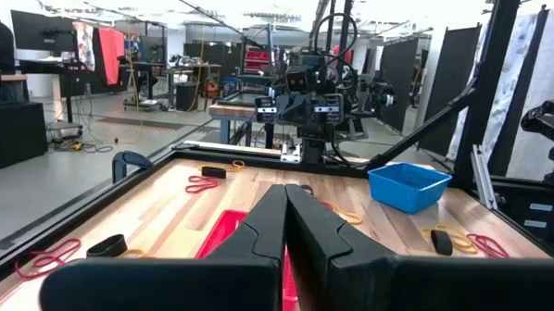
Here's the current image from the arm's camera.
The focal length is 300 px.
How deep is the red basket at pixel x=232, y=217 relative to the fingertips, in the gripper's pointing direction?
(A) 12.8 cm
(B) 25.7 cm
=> B
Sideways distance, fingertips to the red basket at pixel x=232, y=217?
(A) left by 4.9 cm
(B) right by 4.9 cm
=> A
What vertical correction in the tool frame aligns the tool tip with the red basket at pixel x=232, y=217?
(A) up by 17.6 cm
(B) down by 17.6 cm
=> B
